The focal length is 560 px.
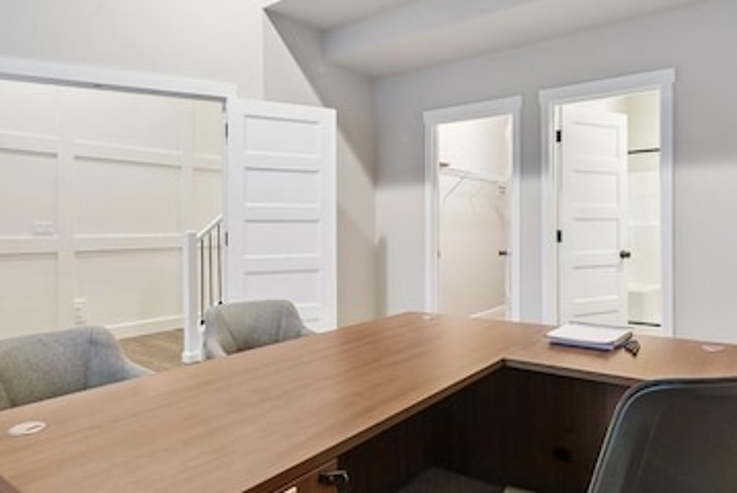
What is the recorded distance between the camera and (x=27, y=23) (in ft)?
11.1

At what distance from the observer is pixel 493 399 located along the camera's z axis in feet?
7.90

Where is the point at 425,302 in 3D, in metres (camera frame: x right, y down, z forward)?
(0.50, 0.48, 4.77)

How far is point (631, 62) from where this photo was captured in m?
3.63

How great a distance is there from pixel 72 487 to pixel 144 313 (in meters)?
5.47

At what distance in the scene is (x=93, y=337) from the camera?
2.07 meters

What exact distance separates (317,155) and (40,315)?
3.20 m

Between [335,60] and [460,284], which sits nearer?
[335,60]

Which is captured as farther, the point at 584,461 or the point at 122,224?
the point at 122,224

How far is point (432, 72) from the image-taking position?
15.3ft

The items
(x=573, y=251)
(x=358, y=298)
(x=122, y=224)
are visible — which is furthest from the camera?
(x=122, y=224)

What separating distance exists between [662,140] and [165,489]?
3.61 metres

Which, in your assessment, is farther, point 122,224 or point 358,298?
point 122,224

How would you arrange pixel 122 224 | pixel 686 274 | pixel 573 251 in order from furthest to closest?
pixel 122 224, pixel 573 251, pixel 686 274

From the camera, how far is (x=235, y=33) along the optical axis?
159 inches

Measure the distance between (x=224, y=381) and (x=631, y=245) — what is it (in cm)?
513

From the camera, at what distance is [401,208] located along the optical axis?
4.88 meters

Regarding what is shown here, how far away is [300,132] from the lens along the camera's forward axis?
4.14 m

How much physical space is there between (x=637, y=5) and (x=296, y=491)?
11.6 feet

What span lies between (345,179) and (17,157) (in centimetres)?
302

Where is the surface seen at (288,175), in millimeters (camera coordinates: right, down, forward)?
(-569, -516, 4084)

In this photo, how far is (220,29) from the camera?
13.1 ft

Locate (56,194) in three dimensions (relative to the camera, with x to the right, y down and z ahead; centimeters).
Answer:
(-293, -50, 544)
